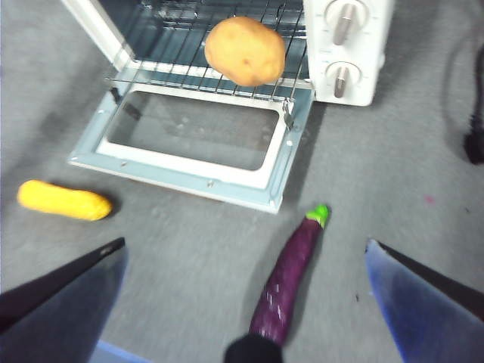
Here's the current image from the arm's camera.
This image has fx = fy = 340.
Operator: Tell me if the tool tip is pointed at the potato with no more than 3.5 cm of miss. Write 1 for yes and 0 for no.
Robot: 0
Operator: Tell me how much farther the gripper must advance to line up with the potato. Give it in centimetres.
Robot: 23.7 cm.
